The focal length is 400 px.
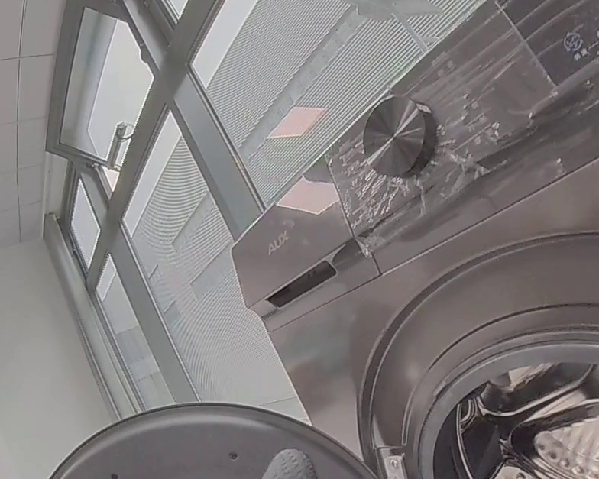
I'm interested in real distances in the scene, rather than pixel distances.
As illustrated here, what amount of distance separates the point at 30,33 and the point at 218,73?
136.4 centimetres

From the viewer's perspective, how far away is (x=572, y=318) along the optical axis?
240mm

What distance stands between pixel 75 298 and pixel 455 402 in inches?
159.71

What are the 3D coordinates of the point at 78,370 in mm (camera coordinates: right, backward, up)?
(-2228, -3464, -1269)

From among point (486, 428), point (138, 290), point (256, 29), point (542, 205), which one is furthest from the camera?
point (138, 290)

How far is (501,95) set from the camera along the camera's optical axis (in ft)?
0.77

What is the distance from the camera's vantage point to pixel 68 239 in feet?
12.47

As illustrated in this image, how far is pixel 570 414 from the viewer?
495 millimetres

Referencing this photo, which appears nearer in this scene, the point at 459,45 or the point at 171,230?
the point at 459,45

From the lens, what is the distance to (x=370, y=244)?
0.34 meters

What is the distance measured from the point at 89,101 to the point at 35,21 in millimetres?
719

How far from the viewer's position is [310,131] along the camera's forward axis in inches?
54.01

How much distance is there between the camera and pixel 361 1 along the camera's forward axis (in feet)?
3.79

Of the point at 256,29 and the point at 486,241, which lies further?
the point at 256,29

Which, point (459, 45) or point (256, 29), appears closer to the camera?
point (459, 45)

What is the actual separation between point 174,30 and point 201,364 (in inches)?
75.48

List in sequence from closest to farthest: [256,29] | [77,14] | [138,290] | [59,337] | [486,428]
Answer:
1. [486,428]
2. [256,29]
3. [77,14]
4. [138,290]
5. [59,337]

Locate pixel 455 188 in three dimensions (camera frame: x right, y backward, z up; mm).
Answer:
(108, -272, 37)

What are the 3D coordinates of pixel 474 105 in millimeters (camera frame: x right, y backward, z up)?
(114, -249, 90)

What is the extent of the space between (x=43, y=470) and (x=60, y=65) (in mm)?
3431

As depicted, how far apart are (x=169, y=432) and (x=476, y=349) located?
29.6cm

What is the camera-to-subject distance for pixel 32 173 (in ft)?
10.00

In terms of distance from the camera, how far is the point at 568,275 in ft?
0.77
